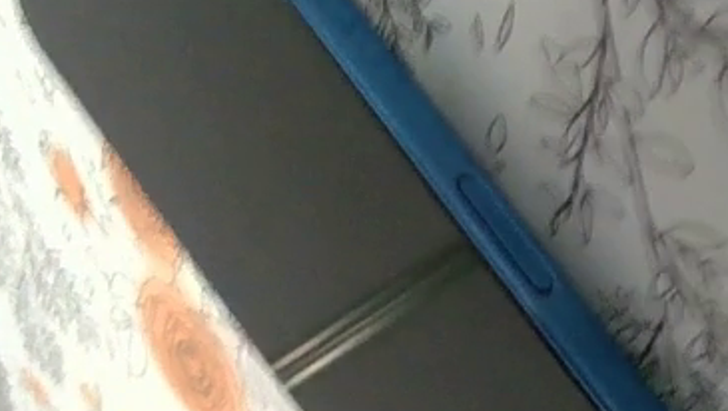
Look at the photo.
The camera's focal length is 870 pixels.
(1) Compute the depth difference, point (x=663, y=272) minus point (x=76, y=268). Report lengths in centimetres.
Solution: Around -15.2 centimeters.
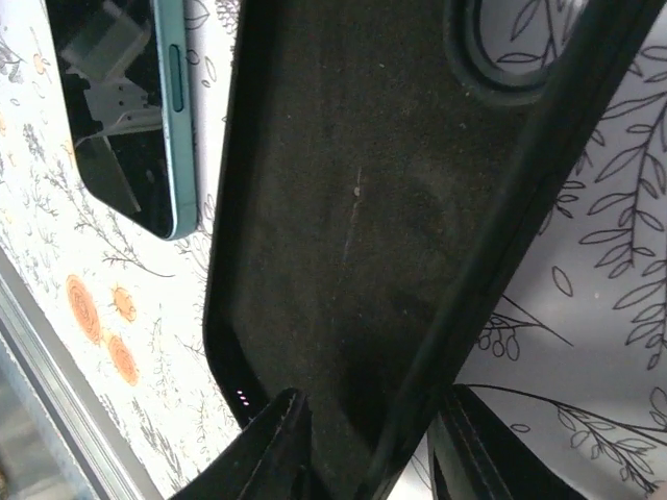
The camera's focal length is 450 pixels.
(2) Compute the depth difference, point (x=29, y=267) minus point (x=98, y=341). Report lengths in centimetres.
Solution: Around 4.7 centimeters.
